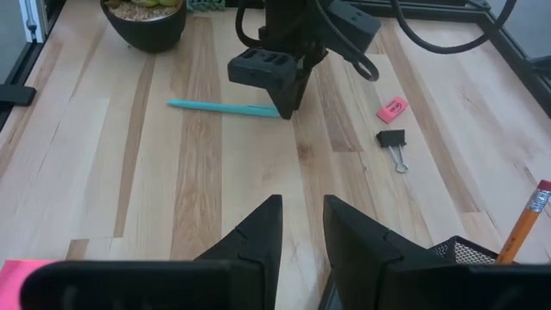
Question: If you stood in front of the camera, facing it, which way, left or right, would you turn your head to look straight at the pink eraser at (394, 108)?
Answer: Left

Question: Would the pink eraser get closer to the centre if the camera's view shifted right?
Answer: Yes

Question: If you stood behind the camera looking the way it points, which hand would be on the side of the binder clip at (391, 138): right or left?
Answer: Right

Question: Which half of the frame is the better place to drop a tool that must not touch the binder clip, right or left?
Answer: Left

